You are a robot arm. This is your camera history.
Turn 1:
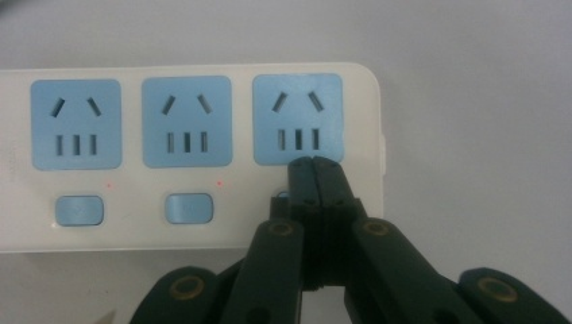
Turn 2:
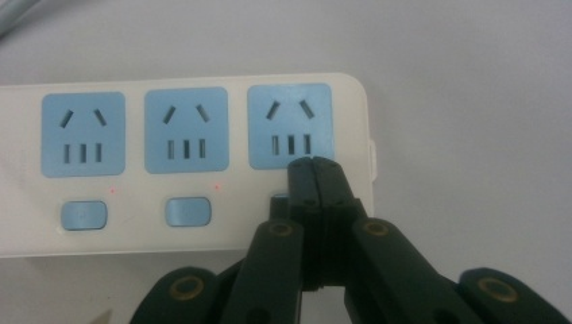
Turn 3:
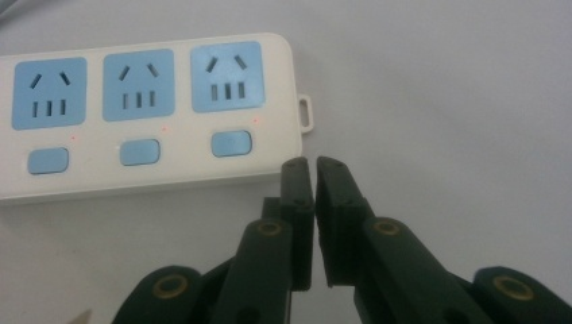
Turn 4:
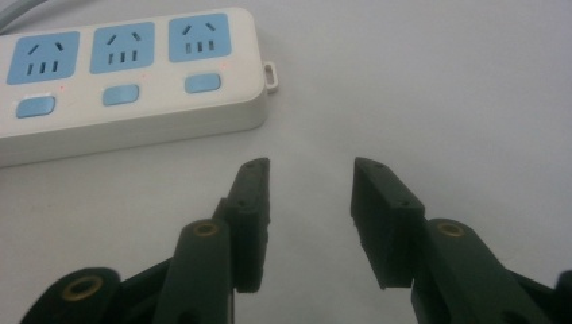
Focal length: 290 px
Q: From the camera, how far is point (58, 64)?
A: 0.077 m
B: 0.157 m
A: B
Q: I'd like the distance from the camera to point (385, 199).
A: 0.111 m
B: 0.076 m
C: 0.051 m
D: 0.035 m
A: B
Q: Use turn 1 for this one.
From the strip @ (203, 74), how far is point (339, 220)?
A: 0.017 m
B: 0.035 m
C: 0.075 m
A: C
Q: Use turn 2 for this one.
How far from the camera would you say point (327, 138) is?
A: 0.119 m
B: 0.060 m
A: A
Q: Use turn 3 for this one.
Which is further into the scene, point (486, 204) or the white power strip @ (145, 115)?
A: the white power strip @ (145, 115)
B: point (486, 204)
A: B
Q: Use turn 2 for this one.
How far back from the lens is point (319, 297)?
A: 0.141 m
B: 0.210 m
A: A
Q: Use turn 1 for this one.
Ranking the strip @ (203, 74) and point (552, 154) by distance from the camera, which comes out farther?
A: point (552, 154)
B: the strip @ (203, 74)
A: A
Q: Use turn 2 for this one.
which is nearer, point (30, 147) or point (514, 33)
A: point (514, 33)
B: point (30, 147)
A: B
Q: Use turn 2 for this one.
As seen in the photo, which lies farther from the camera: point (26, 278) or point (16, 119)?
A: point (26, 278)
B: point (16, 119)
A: A
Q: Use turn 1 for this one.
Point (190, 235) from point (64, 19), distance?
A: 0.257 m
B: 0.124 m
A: B
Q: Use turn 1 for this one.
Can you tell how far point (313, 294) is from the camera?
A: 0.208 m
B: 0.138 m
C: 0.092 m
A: B
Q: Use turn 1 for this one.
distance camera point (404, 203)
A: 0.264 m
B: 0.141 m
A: B
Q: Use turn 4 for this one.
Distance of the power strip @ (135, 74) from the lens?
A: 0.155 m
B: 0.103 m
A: A
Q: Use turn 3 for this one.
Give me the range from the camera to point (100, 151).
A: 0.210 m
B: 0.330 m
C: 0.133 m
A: C
